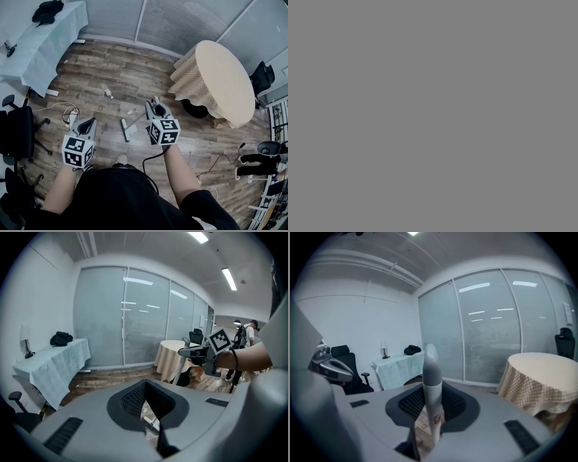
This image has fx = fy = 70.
relative depth the spot at (433, 288) wrt the spot at (474, 347) (cm): 23.5
the spot at (457, 363) z-depth (cm): 138.8
lens-to-spot at (489, 386) distance (cm): 102.2
